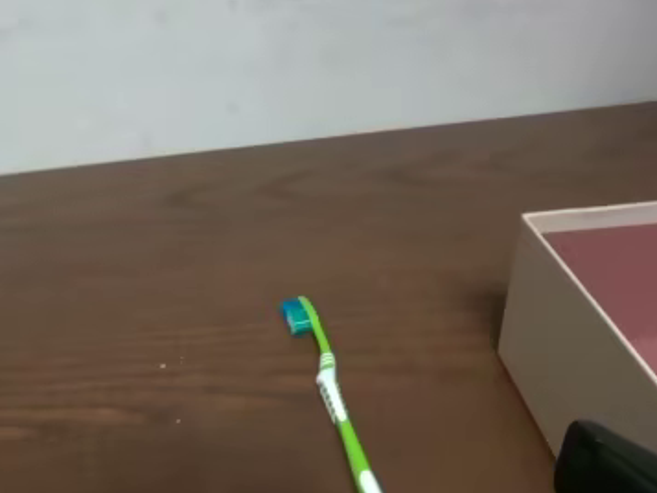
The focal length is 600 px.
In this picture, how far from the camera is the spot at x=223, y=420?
317 mm
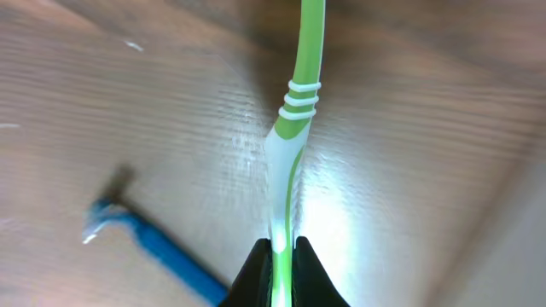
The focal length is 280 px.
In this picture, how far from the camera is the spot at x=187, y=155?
138 mm
